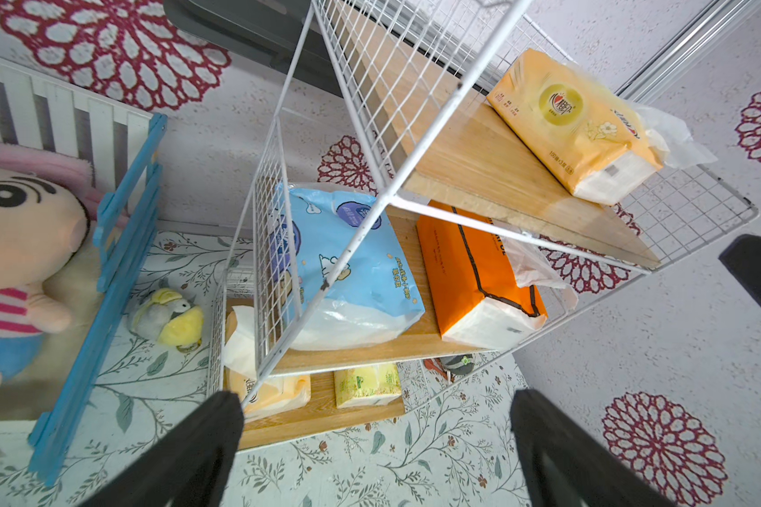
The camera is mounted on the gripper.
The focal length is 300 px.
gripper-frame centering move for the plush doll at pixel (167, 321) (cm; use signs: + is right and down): [-26, 16]
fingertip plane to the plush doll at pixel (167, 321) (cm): 22
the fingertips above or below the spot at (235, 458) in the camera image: above
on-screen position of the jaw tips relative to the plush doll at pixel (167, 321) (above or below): below
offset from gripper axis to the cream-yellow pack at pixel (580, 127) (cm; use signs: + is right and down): [15, -5]
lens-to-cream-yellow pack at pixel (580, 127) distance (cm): 22
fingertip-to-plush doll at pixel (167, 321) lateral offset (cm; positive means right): -26
